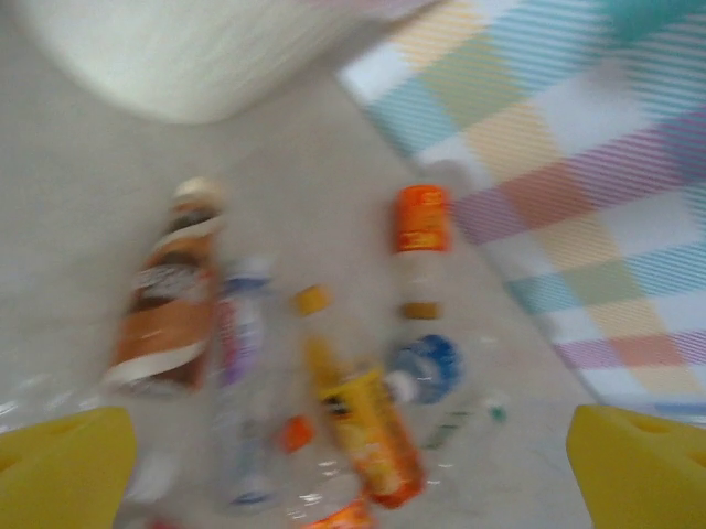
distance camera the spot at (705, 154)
Around 0.432 metres
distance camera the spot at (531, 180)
Around 0.529 metres
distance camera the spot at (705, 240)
Around 0.502 metres
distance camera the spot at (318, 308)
Around 0.370 metres
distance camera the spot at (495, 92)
Around 0.463 metres
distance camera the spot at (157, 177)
Around 0.343 metres
